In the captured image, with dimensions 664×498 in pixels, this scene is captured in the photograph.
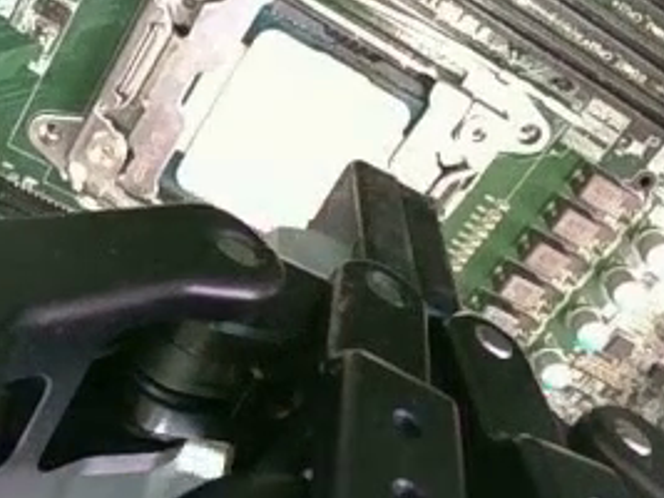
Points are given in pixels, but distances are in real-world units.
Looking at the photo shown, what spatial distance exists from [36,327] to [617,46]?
16.9cm

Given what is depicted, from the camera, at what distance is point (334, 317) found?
111mm

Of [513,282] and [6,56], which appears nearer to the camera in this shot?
[6,56]

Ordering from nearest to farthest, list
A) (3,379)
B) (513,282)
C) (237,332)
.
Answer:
(3,379)
(237,332)
(513,282)

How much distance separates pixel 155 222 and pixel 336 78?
0.372ft

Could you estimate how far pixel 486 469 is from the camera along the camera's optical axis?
0.341ft

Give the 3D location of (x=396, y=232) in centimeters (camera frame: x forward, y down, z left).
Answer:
(14.6, -0.2, -0.9)

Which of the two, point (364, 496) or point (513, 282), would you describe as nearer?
point (364, 496)

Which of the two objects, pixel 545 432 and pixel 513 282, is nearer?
pixel 545 432

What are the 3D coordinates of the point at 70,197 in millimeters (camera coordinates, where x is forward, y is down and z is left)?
(234, -12, 62)

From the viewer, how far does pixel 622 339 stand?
0.26 meters

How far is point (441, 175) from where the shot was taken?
0.758 feet

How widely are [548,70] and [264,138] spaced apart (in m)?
0.07

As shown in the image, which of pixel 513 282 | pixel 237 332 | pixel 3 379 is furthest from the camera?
pixel 513 282

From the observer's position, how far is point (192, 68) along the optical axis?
8.33 inches

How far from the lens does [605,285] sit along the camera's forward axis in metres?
0.25

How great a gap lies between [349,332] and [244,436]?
0.058 feet

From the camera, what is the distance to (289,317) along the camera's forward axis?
115 millimetres

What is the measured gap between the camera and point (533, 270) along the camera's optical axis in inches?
9.61

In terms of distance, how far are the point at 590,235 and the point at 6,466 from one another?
17.7cm

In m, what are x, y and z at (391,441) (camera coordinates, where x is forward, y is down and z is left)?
(0.088, 0.017, -0.005)

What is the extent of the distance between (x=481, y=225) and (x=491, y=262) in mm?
11

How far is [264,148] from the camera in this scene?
221 millimetres
